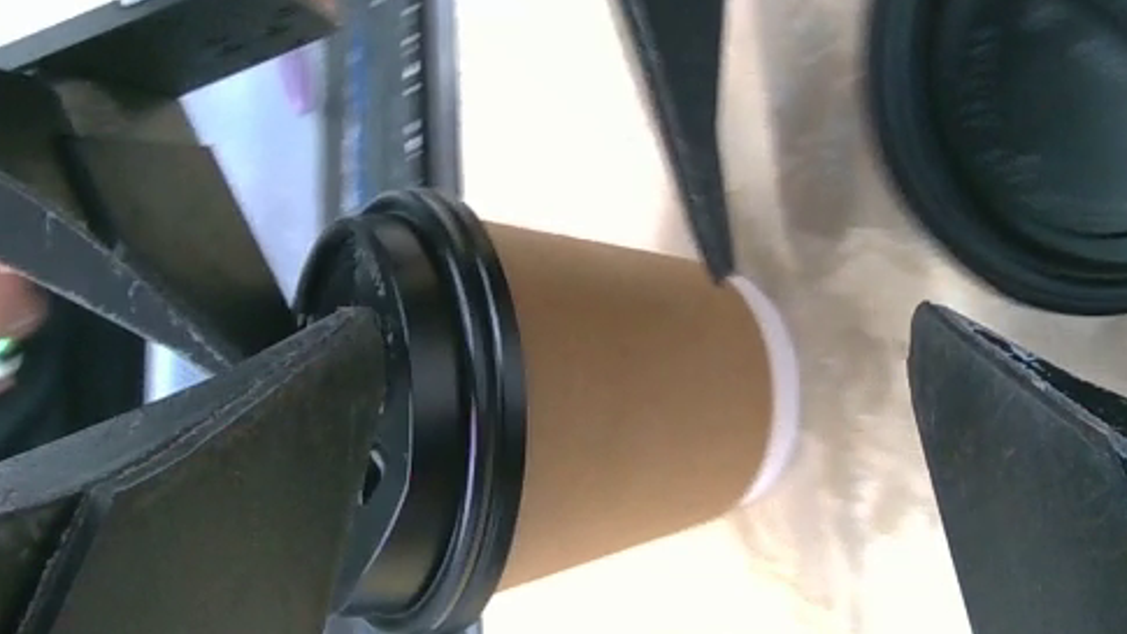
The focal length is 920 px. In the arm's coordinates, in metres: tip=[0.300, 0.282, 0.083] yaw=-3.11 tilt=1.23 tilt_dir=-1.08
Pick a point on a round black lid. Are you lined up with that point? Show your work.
Round black lid: at (1125, 15)
Where the gripper would land if lowered vertically: (911, 328)
Error right in the picture: about 0.053 m
Error up in the picture: about 0.052 m
Picture right, in the arm's axes = (cos(yaw), sin(yaw)) = (cos(-3.11), sin(-3.11)) = (-1.000, -0.032)
Picture up, in the arm's axes = (-sin(yaw), cos(yaw)) = (0.032, -1.000)
Move = error right * picture right + error up * picture up = 0.053 * (-1.000, -0.032) + 0.052 * (0.032, -1.000) = (-0.051, -0.054) m
New position = tip + move = (0.300, 0.282) + (-0.051, -0.054) = (0.249, 0.228) m
Length of the move = sqrt((-0.051)^2 + (-0.054)^2) = 0.074 m
Lined up (within 0.02 m)? 0.074 >= 0.02, so no
